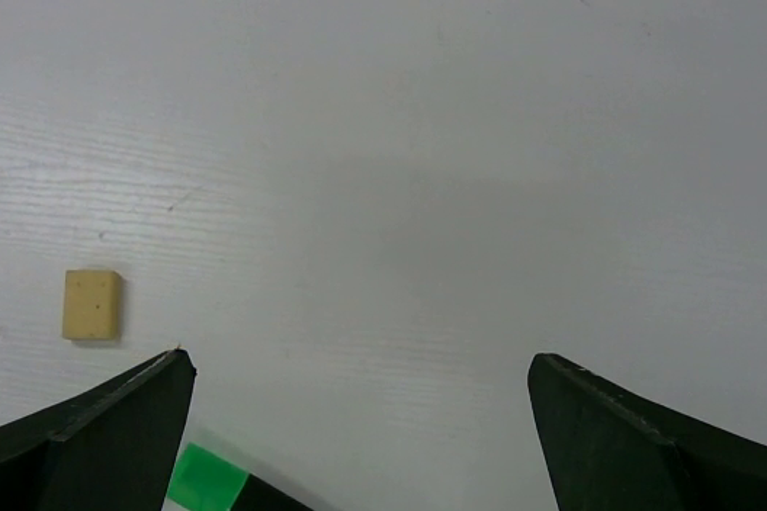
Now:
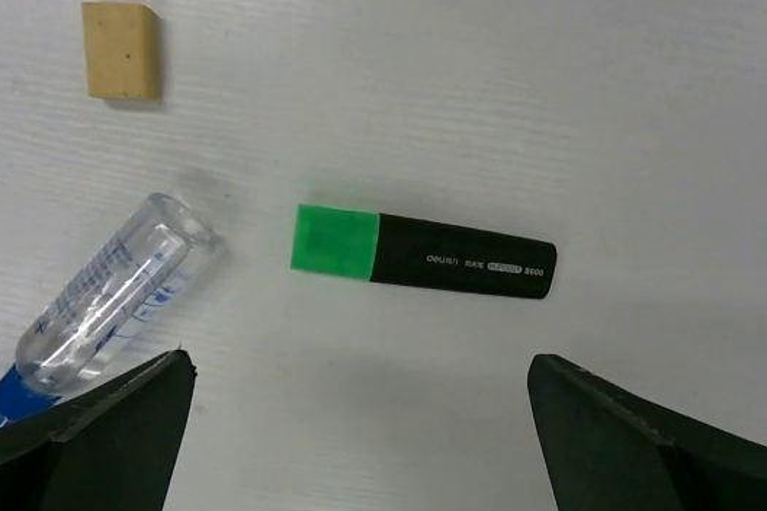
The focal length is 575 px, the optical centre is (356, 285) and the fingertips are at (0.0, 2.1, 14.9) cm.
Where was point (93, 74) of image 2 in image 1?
[67, 321]
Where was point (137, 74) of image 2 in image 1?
[103, 319]
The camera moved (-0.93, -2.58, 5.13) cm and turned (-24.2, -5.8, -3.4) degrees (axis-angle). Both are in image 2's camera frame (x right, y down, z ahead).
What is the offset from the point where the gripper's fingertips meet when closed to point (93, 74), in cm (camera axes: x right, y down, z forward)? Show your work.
Same point in image 1: (67, 321)
Lens distortion: small
Without the rotation = (67, 321) rotated by (24.2, 5.8, 3.4) degrees = (126, 56)
Parallax in x = 126 - 93 = 33 px
Pixels from centre = 126 - 356 = -230 px
Depth = (focal length * move right - pixels from centre * move ahead) / parallax = (575 * (-0.93) - (-230) * 5.13) / 33 = (-534.75 - (-1179.9)) / 33 = 645.15 / 33 = 19.6 cm
Right of the camera = (x - centre x) * depth / focal length = (93 - 356) * 19.6 / 575 = -9.0 cm
Down from the camera = (y - centre y) * depth / focal length = (74 - 285) * 19.6 / 575 = -7.2 cm
From the fingertips = (right, down, depth) - fingertips = (-9.0, -7.2, 19.6) - (0.0, 2.1, 14.9) = (-9.0, -9.3, 4.7) cm
Would closing now pinch that exact spot? no
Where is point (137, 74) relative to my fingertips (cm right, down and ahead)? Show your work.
Same point in image 1: (103, 319)
Lens distortion: small
Without the rotation = (103, 319) rotated by (24.2, 5.8, 3.4) degrees = (161, 56)
Parallax in x = 161 - 137 = 24 px
Pixels from centre = 161 - 356 = -195 px
Depth = (focal length * move right - pixels from centre * move ahead) / parallax = (575 * (-0.93) - (-195) * 5.13) / 24 = (-534.75 - (-1000.35)) / 24 = 465.6 / 24 = 19.4 cm
Right of the camera = (x - centre x) * depth / focal length = (137 - 356) * 19.4 / 575 = -7.4 cm
Down from the camera = (y - centre y) * depth / focal length = (74 - 285) * 19.4 / 575 = -7.1 cm
From the fingertips = (right, down, depth) - fingertips = (-7.4, -7.1, 19.4) - (0.0, 2.1, 14.9) = (-7.4, -9.2, 4.5) cm
Would closing now pinch that exact spot? no
